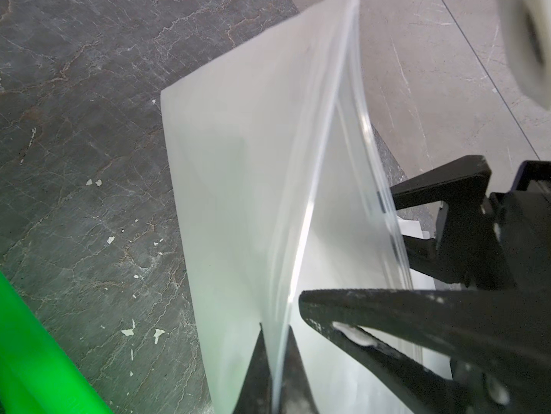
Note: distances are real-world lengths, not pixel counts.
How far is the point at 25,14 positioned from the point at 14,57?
0.165 ft

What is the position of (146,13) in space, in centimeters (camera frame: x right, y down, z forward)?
(-16.3, -22.9, 31.8)

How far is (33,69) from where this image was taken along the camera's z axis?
0.237 m

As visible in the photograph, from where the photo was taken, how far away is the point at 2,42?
0.756 feet

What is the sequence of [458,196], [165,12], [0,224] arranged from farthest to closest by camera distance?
[165,12] → [0,224] → [458,196]

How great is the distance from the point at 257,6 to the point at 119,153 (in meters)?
0.356

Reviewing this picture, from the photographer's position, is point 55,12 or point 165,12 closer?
point 55,12

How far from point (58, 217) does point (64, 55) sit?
6.19 inches

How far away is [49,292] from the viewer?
20.6cm

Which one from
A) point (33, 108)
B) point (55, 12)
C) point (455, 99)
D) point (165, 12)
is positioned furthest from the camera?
point (455, 99)

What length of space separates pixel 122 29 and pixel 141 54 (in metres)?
0.032

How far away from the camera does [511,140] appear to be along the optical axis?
0.459 metres

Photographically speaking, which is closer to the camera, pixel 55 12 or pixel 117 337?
pixel 117 337

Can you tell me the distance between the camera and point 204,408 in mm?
239

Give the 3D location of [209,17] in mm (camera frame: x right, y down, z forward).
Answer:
(-98, -262, 372)

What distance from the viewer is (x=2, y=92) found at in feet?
0.726

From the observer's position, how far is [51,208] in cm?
21.9

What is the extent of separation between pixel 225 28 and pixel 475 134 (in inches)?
19.12

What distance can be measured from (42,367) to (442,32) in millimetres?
623

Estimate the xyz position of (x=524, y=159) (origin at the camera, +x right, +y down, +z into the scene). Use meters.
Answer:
(0.447, -0.081, 0.461)

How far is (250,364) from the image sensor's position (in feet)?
0.258

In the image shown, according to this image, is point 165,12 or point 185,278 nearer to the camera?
point 185,278

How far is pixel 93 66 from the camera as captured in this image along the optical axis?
0.875 ft
